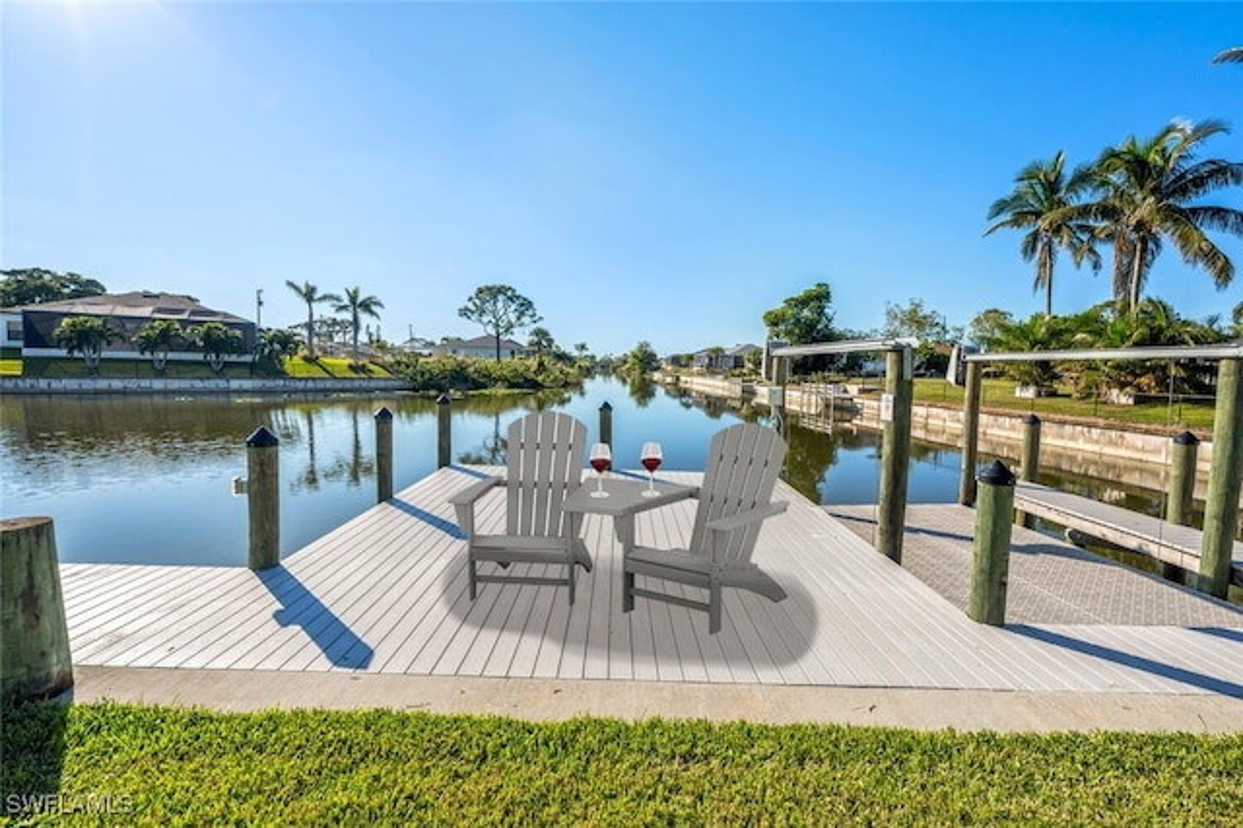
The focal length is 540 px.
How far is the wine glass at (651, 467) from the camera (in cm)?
324.2
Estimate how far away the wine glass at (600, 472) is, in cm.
320.5
